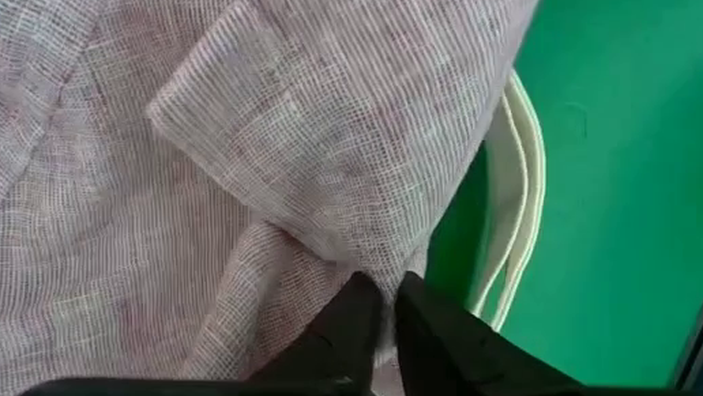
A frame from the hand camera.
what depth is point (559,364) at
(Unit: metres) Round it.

That's 0.22 m.

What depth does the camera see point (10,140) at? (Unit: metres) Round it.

About 0.13 m.

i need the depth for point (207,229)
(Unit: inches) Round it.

Roughly 6 in.

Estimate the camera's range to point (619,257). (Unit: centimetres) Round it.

About 22 cm from the camera.

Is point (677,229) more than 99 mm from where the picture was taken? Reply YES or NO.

YES

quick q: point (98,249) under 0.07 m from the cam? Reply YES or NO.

NO

